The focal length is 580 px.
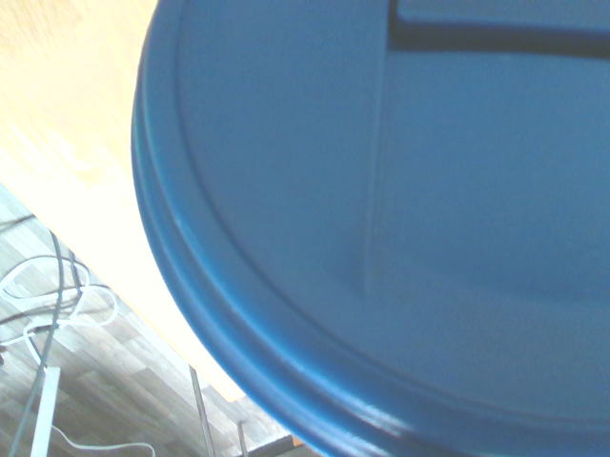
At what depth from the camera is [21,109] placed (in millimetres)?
333

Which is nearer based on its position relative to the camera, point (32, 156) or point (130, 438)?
point (32, 156)

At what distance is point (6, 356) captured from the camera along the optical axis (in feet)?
5.842

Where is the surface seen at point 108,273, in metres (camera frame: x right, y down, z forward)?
(-0.143, 0.037, 0.420)

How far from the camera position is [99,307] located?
1.715m

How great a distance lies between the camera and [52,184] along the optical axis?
367 mm

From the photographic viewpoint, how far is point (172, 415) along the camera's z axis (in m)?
2.112

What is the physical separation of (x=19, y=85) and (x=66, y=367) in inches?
68.00

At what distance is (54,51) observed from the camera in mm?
315

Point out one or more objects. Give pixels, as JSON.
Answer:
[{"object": "blue lid", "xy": [410, 229]}]

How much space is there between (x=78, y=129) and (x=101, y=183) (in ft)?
0.130

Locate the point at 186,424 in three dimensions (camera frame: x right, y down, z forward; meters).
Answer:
(-0.446, 0.749, 2.164)

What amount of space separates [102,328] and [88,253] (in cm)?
146.8

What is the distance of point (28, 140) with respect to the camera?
34.6cm

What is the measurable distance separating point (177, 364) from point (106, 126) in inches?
66.75

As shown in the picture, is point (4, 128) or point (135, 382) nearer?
point (4, 128)

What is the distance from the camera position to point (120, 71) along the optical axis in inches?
12.75
